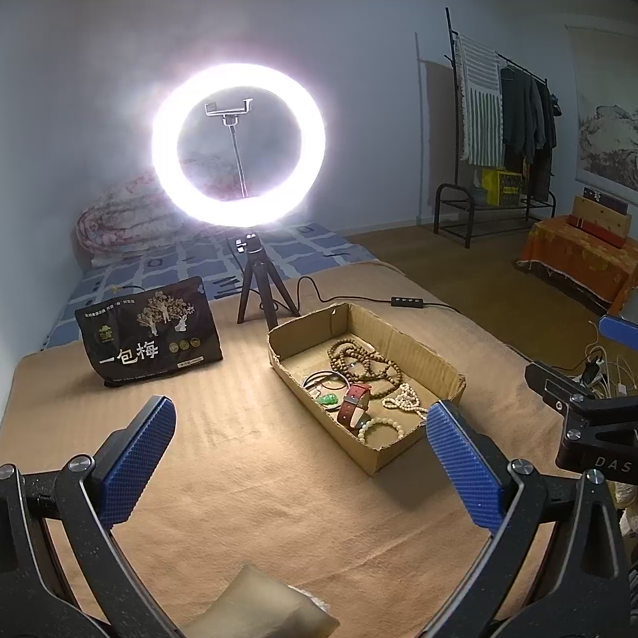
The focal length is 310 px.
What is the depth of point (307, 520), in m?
0.276
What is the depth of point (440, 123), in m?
1.846
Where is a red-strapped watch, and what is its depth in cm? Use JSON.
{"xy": [356, 399], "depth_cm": 34.3}
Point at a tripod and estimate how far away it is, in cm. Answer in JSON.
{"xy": [259, 265], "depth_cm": 51.3}
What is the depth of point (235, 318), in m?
0.638
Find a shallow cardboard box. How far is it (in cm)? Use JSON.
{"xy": [301, 341], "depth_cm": 51.1}
